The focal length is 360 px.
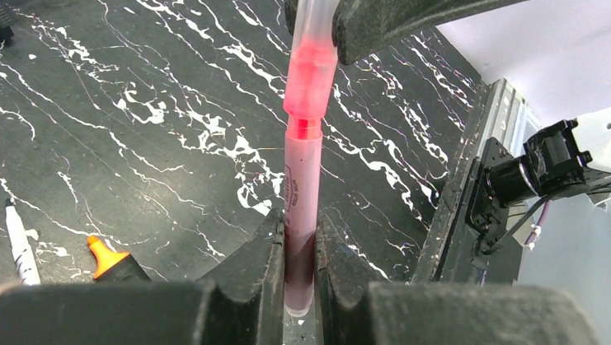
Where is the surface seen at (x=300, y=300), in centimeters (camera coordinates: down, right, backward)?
(4.5, -0.2, -12.4)

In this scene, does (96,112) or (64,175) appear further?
(96,112)

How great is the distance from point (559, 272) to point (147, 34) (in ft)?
2.206

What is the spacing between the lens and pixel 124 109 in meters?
0.308

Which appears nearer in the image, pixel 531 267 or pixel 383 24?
pixel 383 24

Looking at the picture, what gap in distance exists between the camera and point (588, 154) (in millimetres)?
408

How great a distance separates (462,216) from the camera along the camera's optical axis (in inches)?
19.30

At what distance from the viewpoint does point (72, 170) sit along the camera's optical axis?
0.269m

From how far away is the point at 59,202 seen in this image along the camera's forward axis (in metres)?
0.257

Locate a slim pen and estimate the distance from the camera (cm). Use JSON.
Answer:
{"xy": [301, 188], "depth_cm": 11.0}

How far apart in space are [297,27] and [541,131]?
486 millimetres

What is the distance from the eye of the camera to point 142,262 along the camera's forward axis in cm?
27.0

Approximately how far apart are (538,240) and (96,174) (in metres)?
0.623

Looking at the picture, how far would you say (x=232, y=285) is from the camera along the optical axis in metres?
0.075

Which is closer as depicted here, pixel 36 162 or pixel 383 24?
pixel 383 24

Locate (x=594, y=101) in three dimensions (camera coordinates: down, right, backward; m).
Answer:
(-0.134, 0.545, -0.666)

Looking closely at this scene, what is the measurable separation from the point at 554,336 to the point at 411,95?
0.545 meters

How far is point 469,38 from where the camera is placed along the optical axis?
68.2 centimetres
